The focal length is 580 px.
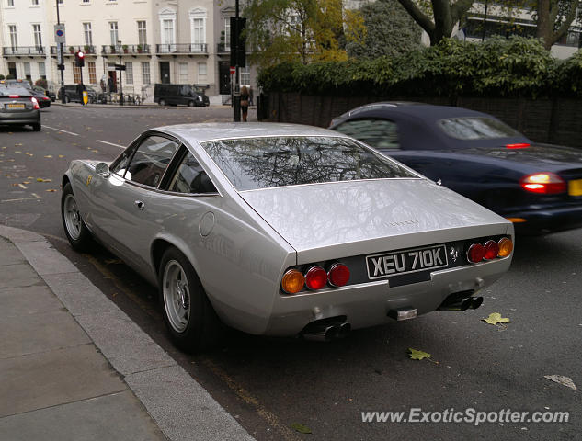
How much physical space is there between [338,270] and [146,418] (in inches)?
47.4

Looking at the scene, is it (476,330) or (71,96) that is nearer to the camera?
(476,330)

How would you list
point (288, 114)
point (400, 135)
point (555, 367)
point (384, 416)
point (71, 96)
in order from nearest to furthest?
point (384, 416), point (555, 367), point (400, 135), point (288, 114), point (71, 96)

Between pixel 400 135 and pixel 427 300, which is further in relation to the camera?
pixel 400 135

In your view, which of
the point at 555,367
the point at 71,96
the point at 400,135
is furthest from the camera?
the point at 71,96

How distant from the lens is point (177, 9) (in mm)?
61219

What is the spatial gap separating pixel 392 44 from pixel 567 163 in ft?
85.9

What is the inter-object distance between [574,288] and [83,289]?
420 cm

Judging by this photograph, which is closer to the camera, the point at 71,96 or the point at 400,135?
the point at 400,135

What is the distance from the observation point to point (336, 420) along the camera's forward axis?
3037mm

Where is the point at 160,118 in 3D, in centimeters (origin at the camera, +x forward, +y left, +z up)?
(3203, 721, 566)

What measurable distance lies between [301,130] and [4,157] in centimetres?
1135

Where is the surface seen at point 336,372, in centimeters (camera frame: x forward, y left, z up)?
(357, -28, -94)

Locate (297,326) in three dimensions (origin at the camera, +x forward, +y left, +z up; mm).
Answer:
(3090, -34, -565)

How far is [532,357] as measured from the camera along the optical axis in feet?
12.4

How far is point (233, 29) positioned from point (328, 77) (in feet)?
12.4

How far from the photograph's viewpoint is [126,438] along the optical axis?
8.78ft

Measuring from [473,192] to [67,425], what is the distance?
14.2ft

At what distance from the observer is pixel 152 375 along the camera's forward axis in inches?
129

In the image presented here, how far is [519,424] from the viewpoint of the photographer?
9.85ft

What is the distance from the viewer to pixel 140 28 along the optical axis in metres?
62.4

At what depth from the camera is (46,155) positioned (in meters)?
14.0

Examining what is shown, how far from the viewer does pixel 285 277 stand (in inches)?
114
